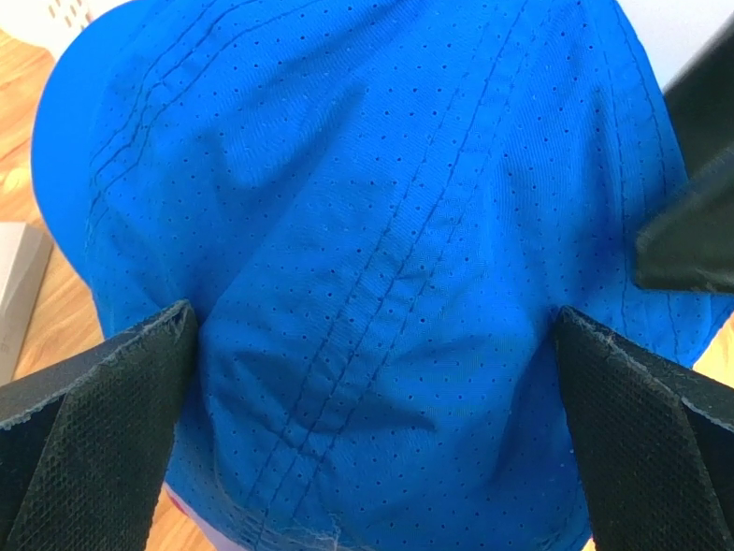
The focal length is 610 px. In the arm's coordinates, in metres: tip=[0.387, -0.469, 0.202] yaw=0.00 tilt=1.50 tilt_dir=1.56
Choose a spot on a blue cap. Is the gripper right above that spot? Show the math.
Blue cap: at (360, 159)
Going straight down, the gripper lands at: (372, 323)
Gap right in the picture ~ -0.010 m
Gap up in the picture ~ 0.012 m
Picture right, in the arm's axes = (cos(yaw), sin(yaw)) = (cos(0.00), sin(0.00)) = (1.000, 0.000)
Picture up, in the arm's axes = (-sin(yaw), cos(yaw)) = (0.000, 1.000)
Move = gap right * picture right + gap up * picture up = -0.010 * (1.000, 0.000) + 0.012 * (0.000, 1.000) = (-0.010, 0.012) m
Goal = tip + move = (0.387, -0.469) + (-0.010, 0.012) = (0.377, -0.457) m
Length of the move = sqrt((-0.010)**2 + 0.012**2) = 0.016 m
Lined up (within 0.02 m)? 0.016 < 0.02, so yes
